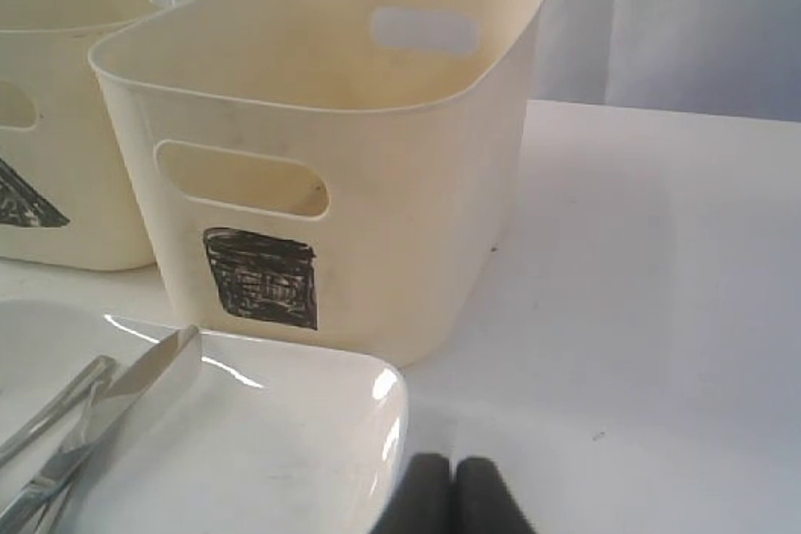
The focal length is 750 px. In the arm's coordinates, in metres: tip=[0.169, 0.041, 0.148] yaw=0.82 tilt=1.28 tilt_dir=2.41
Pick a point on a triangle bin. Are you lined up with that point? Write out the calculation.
Triangle bin: pixel (61, 140)
Spot straight below the gripper: below the image
Offset right in the image ≈ -0.198 m
Offset up in the image ≈ 0.278 m
Image right, in the arm's axes = (cos(yaw), sin(yaw)) = (cos(0.82), sin(0.82)) = (0.682, 0.731)
Image up, in the arm's axes = (-sin(yaw), cos(yaw)) = (-0.731, 0.682)
Move = offset right × image right + offset up × image up = -0.198 × (0.682, 0.731) + 0.278 × (-0.731, 0.682) = (-0.338, 0.045) m
Goal = tip + move = (0.169, 0.041) + (-0.338, 0.045) = (-0.169, 0.086) m
Length of the move = √((-0.338)² + 0.045²) = 0.341 m
Lined up (within 0.02 m)? 0.341 ≥ 0.02, so no
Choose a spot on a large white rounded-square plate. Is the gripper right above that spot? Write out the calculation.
Large white rounded-square plate: pixel (243, 489)
Spot straight below the gripper: below the image
Offset right in the image ≈ -0.091 m
Offset up in the image ≈ 0.131 m
Image right, in the arm's axes = (cos(yaw), sin(yaw)) = (cos(0.82), sin(0.82)) = (0.682, 0.731)
Image up, in the arm's axes = (-sin(yaw), cos(yaw)) = (-0.731, 0.682)
Move = offset right × image right + offset up × image up = -0.091 × (0.682, 0.731) + 0.131 × (-0.731, 0.682) = (-0.158, 0.023) m
Goal = tip + move = (0.169, 0.041) + (-0.158, 0.023) = (0.011, 0.064) m
Length of the move = √((-0.158)² + 0.023²) = 0.160 m
Lined up (within 0.02 m)? 0.160 ≥ 0.02, so no
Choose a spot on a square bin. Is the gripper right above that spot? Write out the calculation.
Square bin: pixel (378, 201)
Spot straight below the gripper: below the image
Offset right in the image ≈ -0.032 m
Offset up in the image ≈ 0.201 m
Image right, in the arm's axes = (cos(yaw), sin(yaw)) = (cos(0.82), sin(0.82)) = (0.682, 0.731)
Image up, in the arm's axes = (-sin(yaw), cos(yaw)) = (-0.731, 0.682)
Move = offset right × image right + offset up × image up = -0.032 × (0.682, 0.731) + 0.201 × (-0.731, 0.682) = (-0.169, 0.114) m
Goal = tip + move = (0.169, 0.041) + (-0.169, 0.114) = (0.000, 0.155) m
Length of the move = √((-0.169)² + 0.114²) = 0.204 m
Lined up (within 0.02 m)? 0.204 ≥ 0.02, so no
